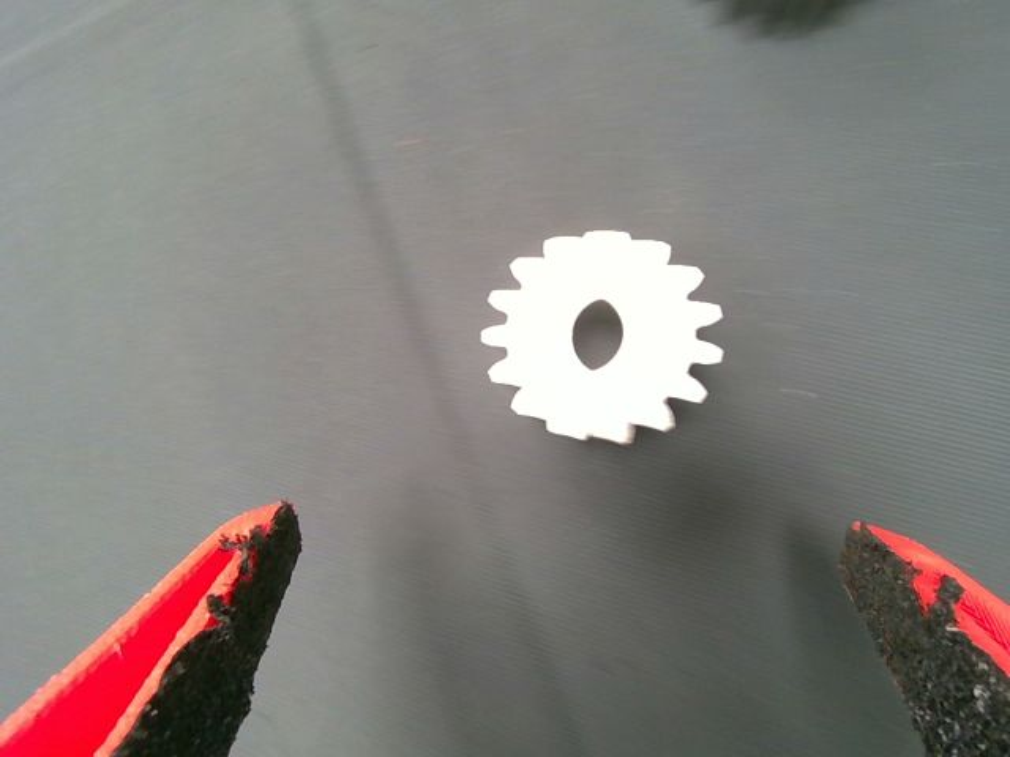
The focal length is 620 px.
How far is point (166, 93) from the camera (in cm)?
17.4
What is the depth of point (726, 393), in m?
0.137
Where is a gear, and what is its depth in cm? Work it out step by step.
Position in the image: (608, 267)
Endpoints: (594, 435), (611, 232)
Size in pixels = sqrt((611 - 594)**2 + (435 - 232)**2) = 204 px
Actual size ~ 4.0 cm
Distance = focal length * actual size / size in pixels = 620 * 4.0 / 204 = 12.2 cm
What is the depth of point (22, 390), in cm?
17.2
